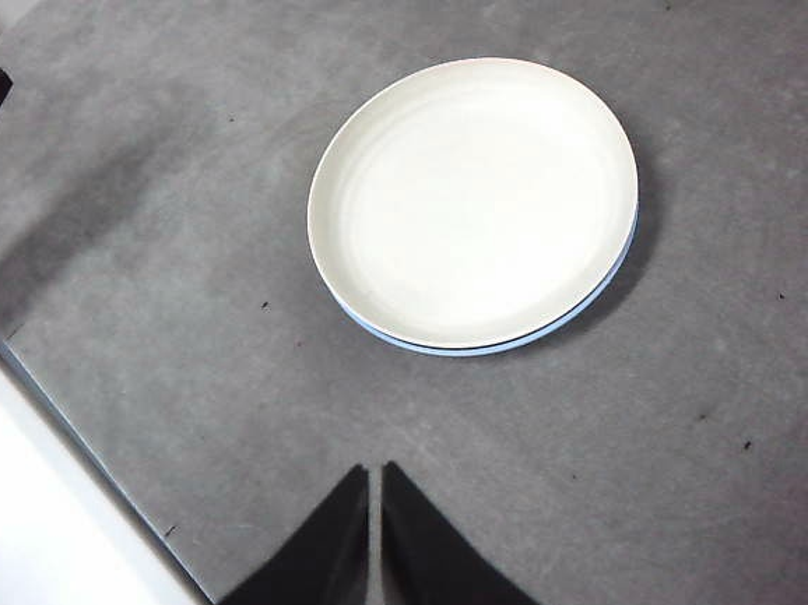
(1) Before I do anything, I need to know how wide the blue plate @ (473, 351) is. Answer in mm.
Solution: About 206 millimeters, judging by the image.
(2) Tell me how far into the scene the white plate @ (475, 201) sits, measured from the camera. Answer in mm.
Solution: Maybe 416 millimeters.
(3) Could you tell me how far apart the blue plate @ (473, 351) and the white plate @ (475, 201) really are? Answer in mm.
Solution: They're about 110 millimeters apart.
